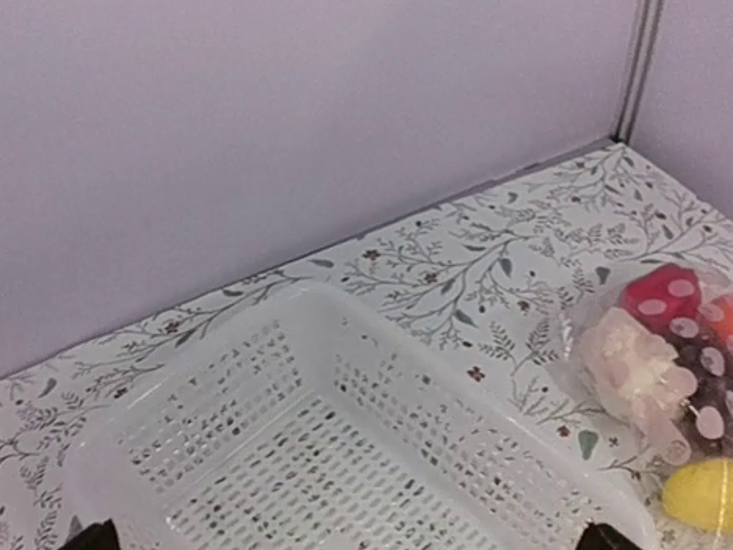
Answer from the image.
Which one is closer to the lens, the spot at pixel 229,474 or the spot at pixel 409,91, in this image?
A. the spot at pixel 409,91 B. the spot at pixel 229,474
B
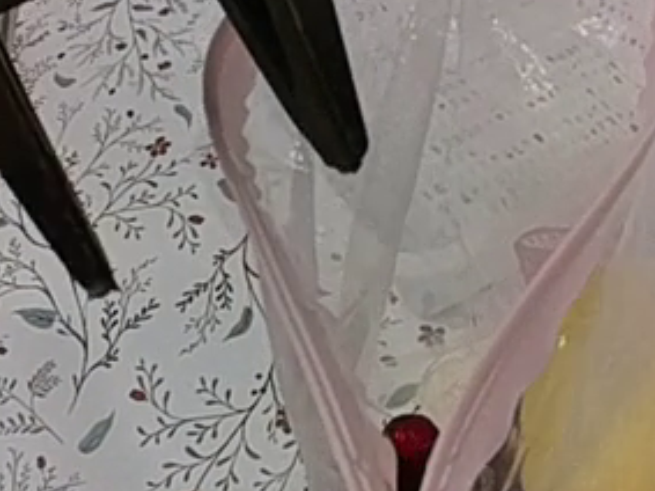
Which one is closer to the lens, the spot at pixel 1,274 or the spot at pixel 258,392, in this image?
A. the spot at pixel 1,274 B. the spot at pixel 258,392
B
